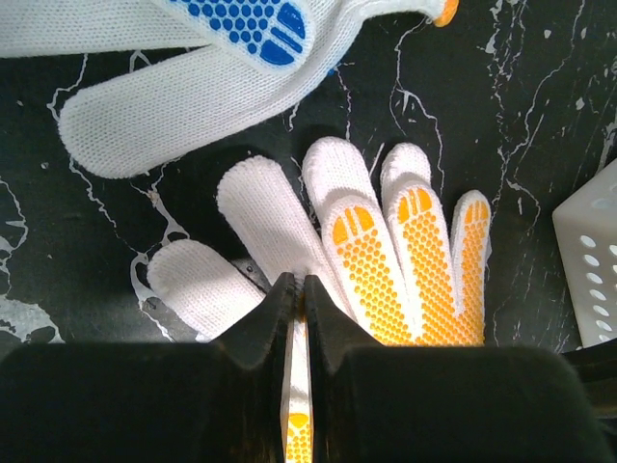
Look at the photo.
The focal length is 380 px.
the surface at [348, 197] vs the surface at [510, 258], which is further away
the surface at [510, 258]
How far off is the surface at [462, 245] from whoever took this picture?
19.5 centimeters
Is the surface at [525, 190] less than 13 centimeters from the camera?
no
